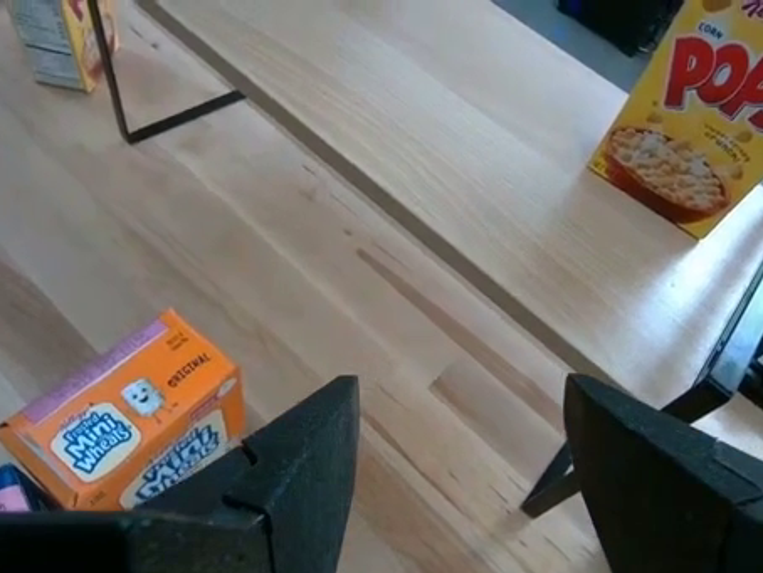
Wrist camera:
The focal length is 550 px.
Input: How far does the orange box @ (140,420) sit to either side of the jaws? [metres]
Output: left by 0.109 m
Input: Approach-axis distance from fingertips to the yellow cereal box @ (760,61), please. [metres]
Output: 0.145 m
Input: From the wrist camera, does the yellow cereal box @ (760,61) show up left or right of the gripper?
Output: right
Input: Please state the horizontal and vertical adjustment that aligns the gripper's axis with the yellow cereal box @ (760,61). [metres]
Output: right by 0.129 m, up by 0.072 m
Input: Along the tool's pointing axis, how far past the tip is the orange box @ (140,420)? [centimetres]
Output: 7.0 cm
